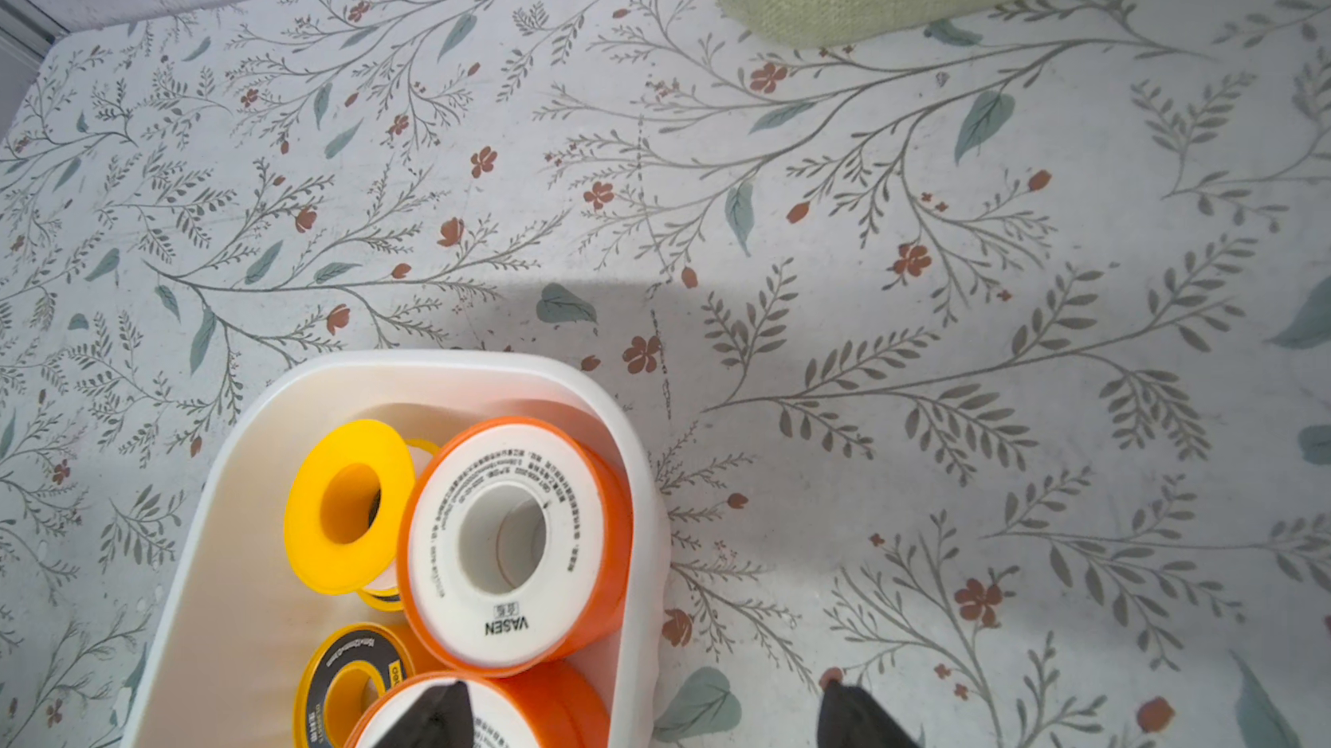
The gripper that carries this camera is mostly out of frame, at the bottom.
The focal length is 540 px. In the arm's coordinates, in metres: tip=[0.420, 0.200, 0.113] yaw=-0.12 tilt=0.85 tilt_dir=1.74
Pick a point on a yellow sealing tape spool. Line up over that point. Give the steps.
Yellow sealing tape spool: at (365, 659)
Going straight down, the gripper lands at: (731, 672)
Offset right in the image ≈ -0.136 m
Offset up in the image ≈ 0.001 m
Image right, in the arm's axes = (cos(yaw), sin(yaw)) = (cos(-0.12), sin(-0.12)) = (0.993, -0.120)
Image up, in the arm's axes = (-sin(yaw), cos(yaw)) = (0.120, 0.993)
Move = offset right · image right + offset up · image up = -0.136 · (0.993, -0.120) + 0.001 · (0.120, 0.993) = (-0.135, 0.017) m
Goal = tip + move = (0.420, 0.200) + (-0.135, 0.017) = (0.285, 0.217) m
Distance to move = √((-0.135)² + 0.017²) = 0.136 m
Lined up to begin with (within 0.02 m)? 0.136 ≥ 0.02, so no
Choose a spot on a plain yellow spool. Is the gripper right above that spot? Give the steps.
Plain yellow spool: at (355, 473)
Going straight down, the gripper lands at: (731, 672)
Offset right in the image ≈ -0.133 m
Offset up in the image ≈ 0.062 m
Image right, in the arm's axes = (cos(yaw), sin(yaw)) = (cos(-0.12), sin(-0.12)) = (0.993, -0.120)
Image up, in the arm's axes = (-sin(yaw), cos(yaw)) = (0.120, 0.993)
Move = offset right · image right + offset up · image up = -0.133 · (0.993, -0.120) + 0.062 · (0.120, 0.993) = (-0.125, 0.078) m
Goal = tip + move = (0.420, 0.200) + (-0.125, 0.078) = (0.295, 0.278) m
Distance to move = √((-0.125)² + 0.078²) = 0.147 m
Lined up (within 0.02 m)? 0.147 ≥ 0.02, so no
